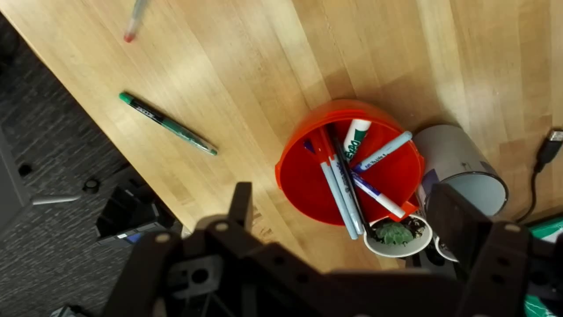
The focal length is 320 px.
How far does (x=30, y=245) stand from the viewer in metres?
2.30

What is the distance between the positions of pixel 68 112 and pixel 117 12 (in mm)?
1601

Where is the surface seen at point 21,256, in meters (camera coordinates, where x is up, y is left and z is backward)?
(-0.728, 1.938, -2.400)

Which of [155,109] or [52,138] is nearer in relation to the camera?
[155,109]

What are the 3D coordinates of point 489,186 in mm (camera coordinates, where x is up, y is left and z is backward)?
(-25, -188, -294)

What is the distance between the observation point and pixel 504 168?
1.295 ft

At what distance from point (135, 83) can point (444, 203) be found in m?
0.36

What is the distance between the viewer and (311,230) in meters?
0.49

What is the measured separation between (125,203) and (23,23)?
176.0cm

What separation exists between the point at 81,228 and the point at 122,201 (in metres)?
0.48

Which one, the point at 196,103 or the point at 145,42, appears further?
the point at 196,103

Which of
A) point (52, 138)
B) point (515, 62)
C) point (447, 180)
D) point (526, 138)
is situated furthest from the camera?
point (52, 138)

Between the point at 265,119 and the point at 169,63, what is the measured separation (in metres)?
0.13

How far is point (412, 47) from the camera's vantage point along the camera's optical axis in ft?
1.06

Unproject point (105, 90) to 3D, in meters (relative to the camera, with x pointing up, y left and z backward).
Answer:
(0.084, 0.217, -0.397)

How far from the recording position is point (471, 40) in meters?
0.31

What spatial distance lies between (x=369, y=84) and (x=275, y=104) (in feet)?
0.35

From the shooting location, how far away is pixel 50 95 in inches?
63.08

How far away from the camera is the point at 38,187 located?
198.6 cm

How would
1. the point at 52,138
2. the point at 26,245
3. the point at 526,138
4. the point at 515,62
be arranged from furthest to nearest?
the point at 26,245, the point at 52,138, the point at 526,138, the point at 515,62

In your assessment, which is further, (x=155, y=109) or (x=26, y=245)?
(x=26, y=245)

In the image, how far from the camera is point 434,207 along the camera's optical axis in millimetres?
155

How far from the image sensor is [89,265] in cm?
238.1
